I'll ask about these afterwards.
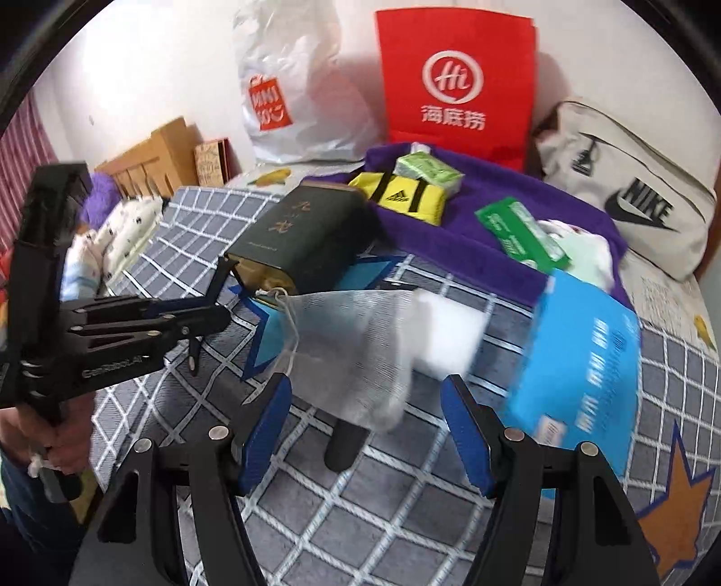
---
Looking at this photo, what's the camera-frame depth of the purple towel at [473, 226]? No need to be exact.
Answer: Around 285 millimetres
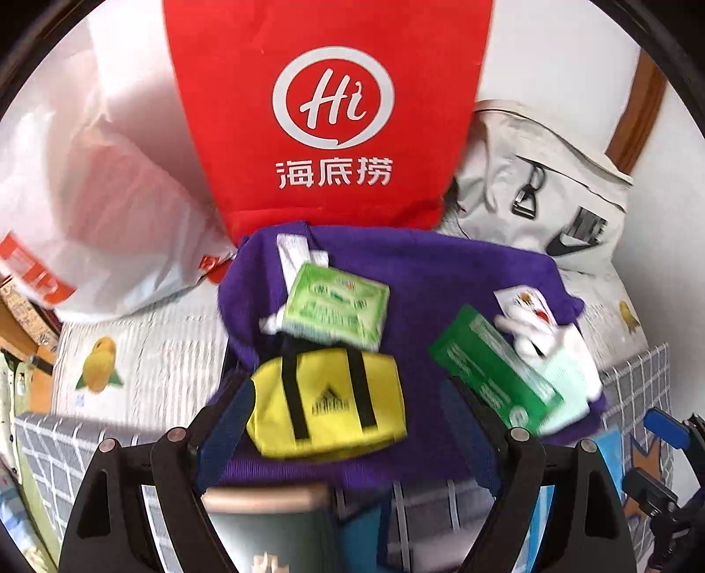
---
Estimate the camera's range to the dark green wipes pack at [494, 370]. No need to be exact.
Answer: Around 197 millimetres
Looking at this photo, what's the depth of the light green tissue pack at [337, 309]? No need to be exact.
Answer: Around 196 millimetres
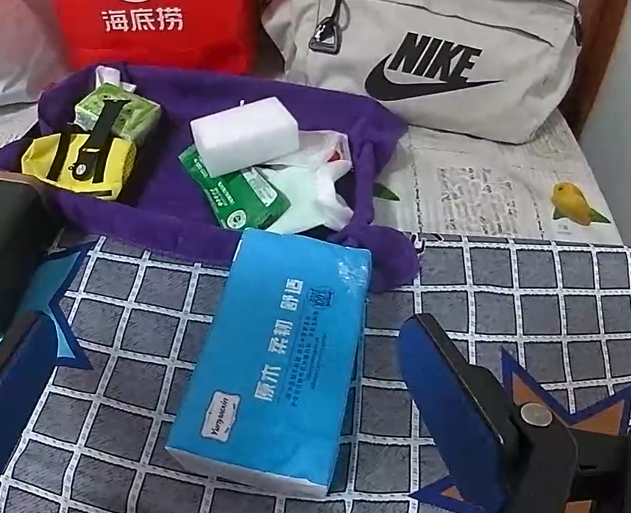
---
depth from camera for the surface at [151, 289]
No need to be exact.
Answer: Around 335 millimetres
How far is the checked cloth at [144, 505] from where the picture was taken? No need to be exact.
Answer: Around 238 millimetres
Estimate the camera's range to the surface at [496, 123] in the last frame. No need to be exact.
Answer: Around 456 millimetres
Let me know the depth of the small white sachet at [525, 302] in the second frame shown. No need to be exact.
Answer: Around 246 millimetres
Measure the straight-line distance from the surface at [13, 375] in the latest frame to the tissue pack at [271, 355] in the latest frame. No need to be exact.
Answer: Around 177 millimetres
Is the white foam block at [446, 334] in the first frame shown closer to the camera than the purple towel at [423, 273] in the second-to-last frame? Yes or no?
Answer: Yes
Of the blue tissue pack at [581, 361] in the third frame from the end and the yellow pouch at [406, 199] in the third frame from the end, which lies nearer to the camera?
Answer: The blue tissue pack
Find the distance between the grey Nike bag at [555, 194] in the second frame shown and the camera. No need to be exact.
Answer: Around 214 millimetres
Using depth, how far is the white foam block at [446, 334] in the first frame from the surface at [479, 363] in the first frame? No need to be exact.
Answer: Around 44 millimetres
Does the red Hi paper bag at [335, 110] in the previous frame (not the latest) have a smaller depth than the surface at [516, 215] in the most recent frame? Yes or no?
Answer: Yes
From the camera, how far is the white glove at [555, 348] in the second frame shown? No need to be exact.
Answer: Around 187 millimetres
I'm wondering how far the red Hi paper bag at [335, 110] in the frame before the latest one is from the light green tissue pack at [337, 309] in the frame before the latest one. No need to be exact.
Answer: Around 146 millimetres
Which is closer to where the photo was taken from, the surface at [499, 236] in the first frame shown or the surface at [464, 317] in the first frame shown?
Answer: The surface at [464, 317] in the first frame shown
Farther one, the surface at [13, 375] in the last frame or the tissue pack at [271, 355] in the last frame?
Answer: The tissue pack at [271, 355] in the last frame
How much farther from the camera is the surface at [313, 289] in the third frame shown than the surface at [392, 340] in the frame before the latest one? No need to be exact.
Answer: 52 millimetres
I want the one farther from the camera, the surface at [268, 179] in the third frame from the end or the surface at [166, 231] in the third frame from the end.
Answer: The surface at [268, 179] in the third frame from the end
